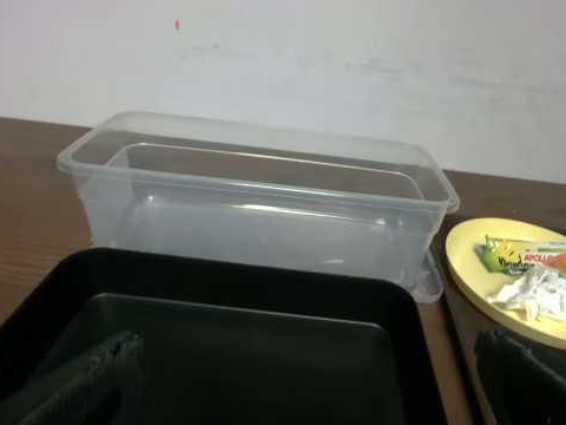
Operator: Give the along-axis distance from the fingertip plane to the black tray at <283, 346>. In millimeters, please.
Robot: That'd be 145 millimeters.
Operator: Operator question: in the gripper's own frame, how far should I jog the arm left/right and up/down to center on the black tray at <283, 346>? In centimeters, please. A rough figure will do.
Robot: Move 2 centimeters left and 15 centimeters down.
